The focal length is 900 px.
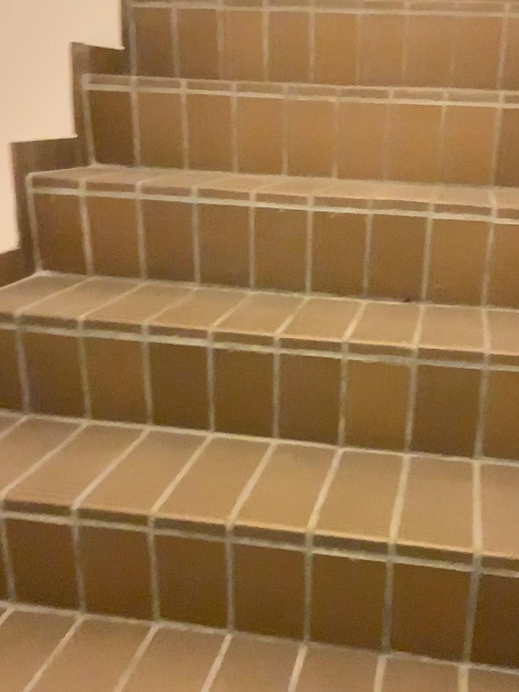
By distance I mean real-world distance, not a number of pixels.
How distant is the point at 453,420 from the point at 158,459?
17.8 inches

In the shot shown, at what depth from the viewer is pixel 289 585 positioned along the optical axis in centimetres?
118

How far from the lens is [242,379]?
1413 millimetres

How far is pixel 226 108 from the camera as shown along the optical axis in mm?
1865

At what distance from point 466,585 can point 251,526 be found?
0.29 m

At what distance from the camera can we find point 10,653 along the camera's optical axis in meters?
1.19

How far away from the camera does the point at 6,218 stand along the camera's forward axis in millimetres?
1685

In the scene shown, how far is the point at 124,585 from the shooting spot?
1.24m

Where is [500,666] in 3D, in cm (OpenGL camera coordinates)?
(32, -42, -116)

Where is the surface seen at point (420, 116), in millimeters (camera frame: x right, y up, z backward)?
(317, 450, -1785)

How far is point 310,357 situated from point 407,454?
8.5 inches

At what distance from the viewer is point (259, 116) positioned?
1849 mm

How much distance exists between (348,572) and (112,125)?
1160 millimetres

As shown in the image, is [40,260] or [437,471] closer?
[437,471]

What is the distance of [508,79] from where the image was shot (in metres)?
1.95

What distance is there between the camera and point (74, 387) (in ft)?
4.87

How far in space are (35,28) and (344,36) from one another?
69 centimetres

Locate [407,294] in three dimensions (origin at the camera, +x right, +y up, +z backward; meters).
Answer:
(0.26, 0.09, -1.61)

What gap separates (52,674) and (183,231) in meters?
0.82
